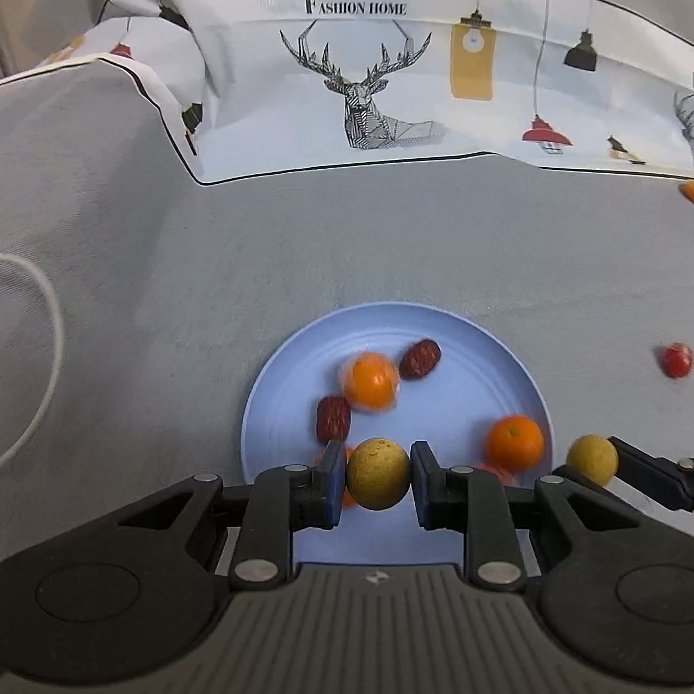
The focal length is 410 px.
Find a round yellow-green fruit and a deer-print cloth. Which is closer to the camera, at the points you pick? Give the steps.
Round yellow-green fruit: at (377, 473), depth ≈ 12.6 cm
Deer-print cloth: at (370, 85), depth ≈ 43.6 cm
Comparison: 12.6 < 43.6
Closer: round yellow-green fruit
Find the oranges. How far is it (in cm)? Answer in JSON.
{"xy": [514, 443], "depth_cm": 24.1}
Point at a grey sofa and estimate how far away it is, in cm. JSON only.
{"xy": [448, 246], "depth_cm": 36.0}
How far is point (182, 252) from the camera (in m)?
0.310
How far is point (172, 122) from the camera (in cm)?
31.3
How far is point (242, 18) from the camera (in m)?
0.334
